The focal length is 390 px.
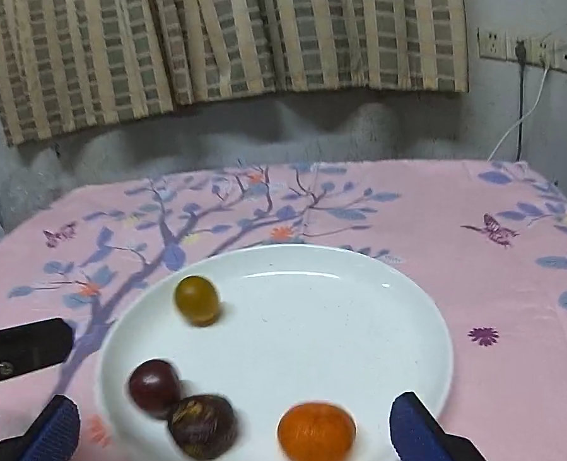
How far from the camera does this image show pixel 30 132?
1.079 metres

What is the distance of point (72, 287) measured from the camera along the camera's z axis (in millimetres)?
401

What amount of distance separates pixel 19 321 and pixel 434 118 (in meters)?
1.052

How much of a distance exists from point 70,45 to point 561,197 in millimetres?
1290

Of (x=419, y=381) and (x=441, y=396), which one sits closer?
(x=441, y=396)

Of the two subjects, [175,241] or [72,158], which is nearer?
[175,241]

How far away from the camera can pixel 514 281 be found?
1.092 ft

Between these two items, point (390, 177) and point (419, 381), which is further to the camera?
point (390, 177)

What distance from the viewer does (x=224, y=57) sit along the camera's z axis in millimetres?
911

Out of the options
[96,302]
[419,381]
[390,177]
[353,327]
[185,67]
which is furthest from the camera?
[185,67]

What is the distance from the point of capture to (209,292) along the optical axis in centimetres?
31.2

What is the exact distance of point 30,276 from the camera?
0.431 metres

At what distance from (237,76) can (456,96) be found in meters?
0.590

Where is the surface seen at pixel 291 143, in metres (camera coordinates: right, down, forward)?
(0.025, -0.250, 1.093)

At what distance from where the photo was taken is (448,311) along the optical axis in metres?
0.310

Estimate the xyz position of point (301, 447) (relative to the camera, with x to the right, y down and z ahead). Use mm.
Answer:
(12, 112, 180)

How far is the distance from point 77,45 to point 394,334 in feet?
3.913

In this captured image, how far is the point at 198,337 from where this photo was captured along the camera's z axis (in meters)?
0.307

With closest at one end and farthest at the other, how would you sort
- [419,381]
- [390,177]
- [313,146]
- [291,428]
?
1. [291,428]
2. [419,381]
3. [390,177]
4. [313,146]

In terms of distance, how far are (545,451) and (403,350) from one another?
0.434ft

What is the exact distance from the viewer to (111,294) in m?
0.378

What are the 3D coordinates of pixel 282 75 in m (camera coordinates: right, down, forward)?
(0.007, -0.399, 0.946)

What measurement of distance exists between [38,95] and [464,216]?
116.5 cm
